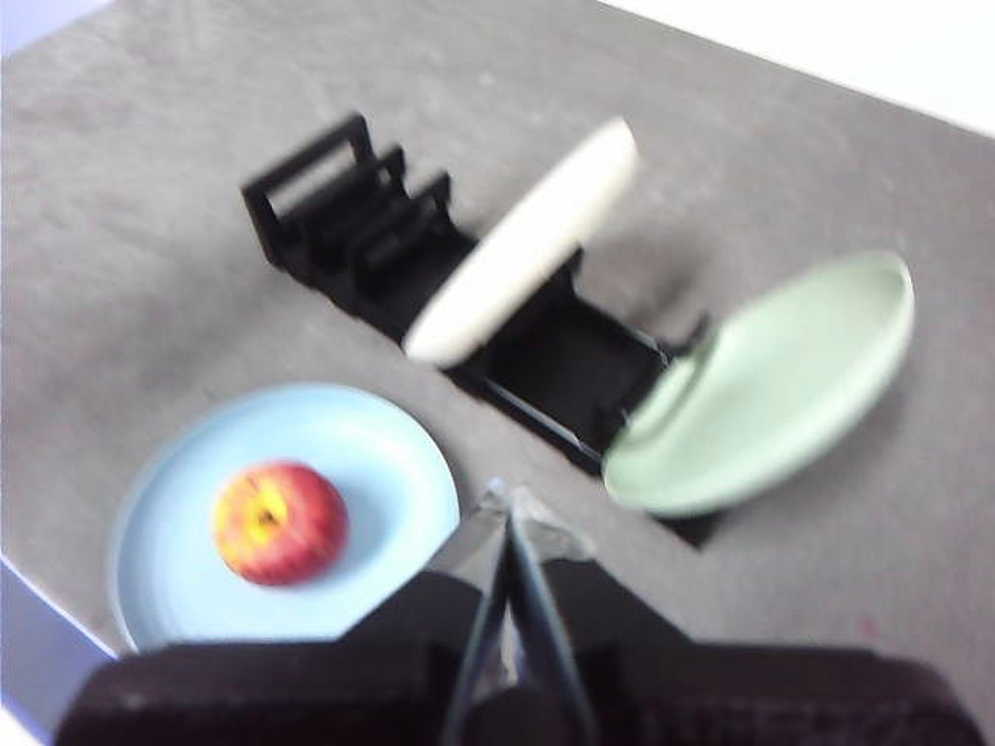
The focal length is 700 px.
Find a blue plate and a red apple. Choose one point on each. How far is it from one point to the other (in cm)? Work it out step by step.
Blue plate: at (174, 591), depth ~ 41.2 cm
Red apple: at (282, 519), depth ~ 38.1 cm
Offset in the image plane ~ 8.7 cm
Depth offset = 41.2 - 38.1 = 3.1 cm
Total distance = sqrt(offset in the image plane**2 + depth offset**2) = sqrt(8.7**2 + 3.1**2) = 9.2 cm
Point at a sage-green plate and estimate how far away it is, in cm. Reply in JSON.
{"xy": [740, 412], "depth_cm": 42.0}
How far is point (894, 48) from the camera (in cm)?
67.7
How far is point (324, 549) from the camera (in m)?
0.39
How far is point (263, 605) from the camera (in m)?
0.41
